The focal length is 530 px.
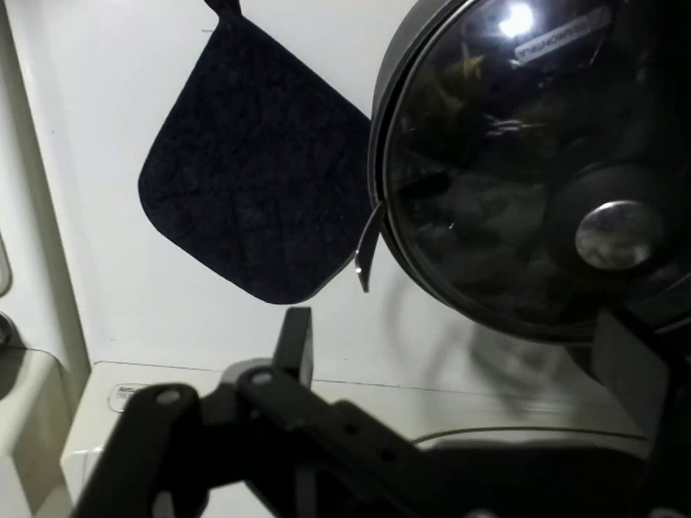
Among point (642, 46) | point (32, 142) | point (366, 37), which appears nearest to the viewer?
point (642, 46)

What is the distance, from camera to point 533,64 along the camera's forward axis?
0.736ft

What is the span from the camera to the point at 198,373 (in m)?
0.476

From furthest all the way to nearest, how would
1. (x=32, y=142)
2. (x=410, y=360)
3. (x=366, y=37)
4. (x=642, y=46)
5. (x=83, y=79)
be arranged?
1. (x=410, y=360)
2. (x=32, y=142)
3. (x=83, y=79)
4. (x=366, y=37)
5. (x=642, y=46)

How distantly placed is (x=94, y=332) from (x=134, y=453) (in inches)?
16.31

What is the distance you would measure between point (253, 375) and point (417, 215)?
0.165 meters

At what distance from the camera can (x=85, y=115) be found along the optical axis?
14.24 inches

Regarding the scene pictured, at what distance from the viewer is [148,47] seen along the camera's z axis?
33.5 centimetres

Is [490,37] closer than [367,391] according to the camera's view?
Yes

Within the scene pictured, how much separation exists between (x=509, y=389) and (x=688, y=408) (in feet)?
1.308

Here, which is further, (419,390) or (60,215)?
(419,390)

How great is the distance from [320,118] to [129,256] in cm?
19.3

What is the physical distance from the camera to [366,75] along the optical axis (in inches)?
13.23

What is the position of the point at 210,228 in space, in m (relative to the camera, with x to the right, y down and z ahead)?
(-0.099, -0.022, 0.390)

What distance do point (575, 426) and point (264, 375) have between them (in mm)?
440

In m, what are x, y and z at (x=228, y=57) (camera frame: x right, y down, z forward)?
(-0.073, -0.126, 0.332)

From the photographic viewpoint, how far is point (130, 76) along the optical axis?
0.345 metres

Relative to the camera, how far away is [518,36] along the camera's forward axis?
0.219 meters

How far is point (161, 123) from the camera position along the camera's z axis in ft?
1.182

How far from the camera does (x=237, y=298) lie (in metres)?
0.434

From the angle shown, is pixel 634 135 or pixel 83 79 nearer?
pixel 634 135

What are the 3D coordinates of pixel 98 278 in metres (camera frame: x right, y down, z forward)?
(-0.200, 0.016, 0.434)

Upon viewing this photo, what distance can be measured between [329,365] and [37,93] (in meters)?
0.302
